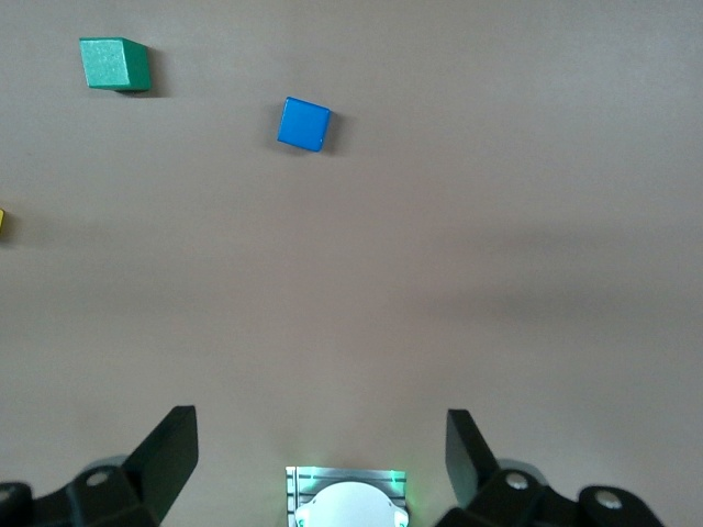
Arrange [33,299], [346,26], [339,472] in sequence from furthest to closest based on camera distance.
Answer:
[339,472] → [33,299] → [346,26]

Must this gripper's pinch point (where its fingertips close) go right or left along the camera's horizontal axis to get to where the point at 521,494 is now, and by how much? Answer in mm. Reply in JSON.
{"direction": "right", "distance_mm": 50}

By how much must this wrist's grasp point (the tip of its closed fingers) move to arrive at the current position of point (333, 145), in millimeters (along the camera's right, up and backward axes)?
(-15, 209, -366)

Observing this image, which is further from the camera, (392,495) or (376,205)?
(392,495)

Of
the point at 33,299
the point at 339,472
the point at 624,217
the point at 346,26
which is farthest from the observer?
the point at 339,472

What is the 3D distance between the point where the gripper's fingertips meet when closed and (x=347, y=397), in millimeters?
500

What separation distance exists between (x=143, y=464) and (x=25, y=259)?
0.623 metres

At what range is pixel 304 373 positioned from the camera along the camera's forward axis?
24.90 inches

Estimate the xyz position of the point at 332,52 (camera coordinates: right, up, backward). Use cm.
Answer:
(-2.6, 25.0, -49.6)

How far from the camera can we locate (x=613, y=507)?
0.304 feet

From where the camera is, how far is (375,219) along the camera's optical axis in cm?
55.7

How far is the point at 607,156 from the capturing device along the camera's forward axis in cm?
52.6

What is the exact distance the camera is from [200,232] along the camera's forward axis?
569 millimetres

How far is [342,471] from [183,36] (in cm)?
66.0

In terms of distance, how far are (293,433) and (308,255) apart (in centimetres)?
29.4

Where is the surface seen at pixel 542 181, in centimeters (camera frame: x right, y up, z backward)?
(23.9, 10.6, -53.8)

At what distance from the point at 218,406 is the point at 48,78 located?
49.5 cm

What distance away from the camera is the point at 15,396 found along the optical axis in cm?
65.7

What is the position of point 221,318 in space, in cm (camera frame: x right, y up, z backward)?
(-19.0, -7.7, -60.8)

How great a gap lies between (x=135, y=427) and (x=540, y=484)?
2.364 ft

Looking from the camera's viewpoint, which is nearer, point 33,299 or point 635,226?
point 635,226

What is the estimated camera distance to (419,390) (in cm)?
63.7

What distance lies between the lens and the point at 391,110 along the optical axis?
1.691 feet

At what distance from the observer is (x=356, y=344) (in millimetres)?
615

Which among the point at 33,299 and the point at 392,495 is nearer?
the point at 33,299

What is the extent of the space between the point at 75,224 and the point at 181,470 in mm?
552

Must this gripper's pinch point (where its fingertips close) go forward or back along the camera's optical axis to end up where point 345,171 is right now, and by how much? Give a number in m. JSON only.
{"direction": "forward", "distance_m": 0.376}
